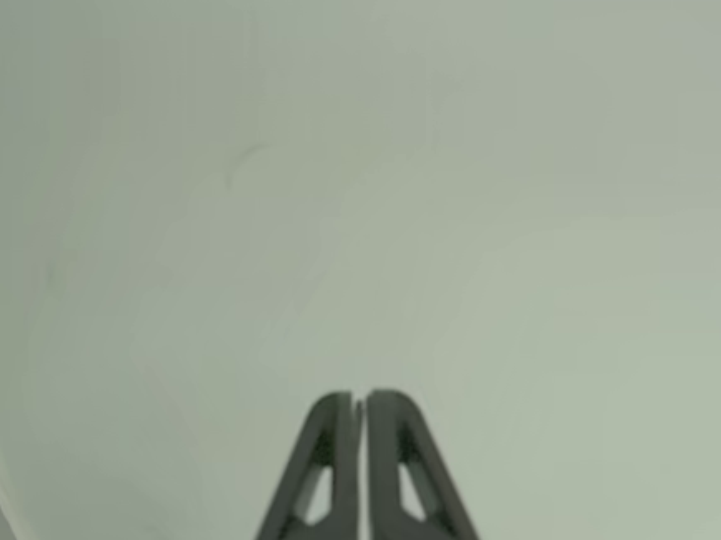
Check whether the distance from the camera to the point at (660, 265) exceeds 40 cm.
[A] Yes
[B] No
A
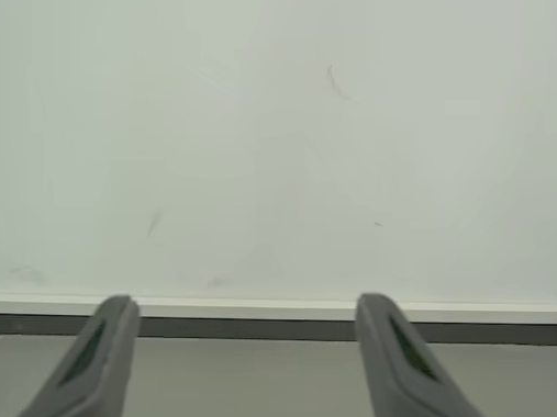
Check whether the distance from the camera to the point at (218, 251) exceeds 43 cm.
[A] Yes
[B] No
A
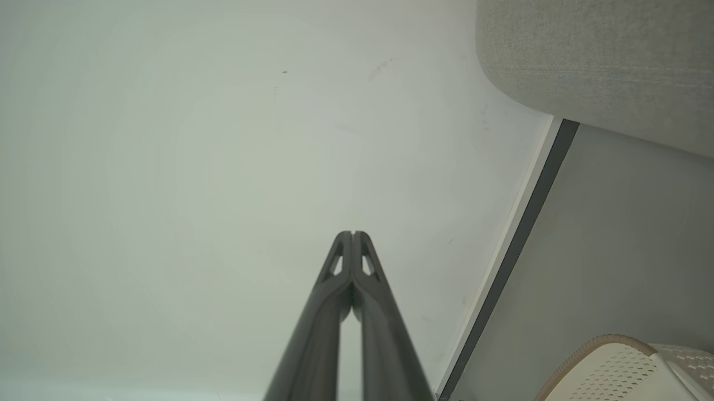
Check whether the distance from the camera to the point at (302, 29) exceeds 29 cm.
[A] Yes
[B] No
A
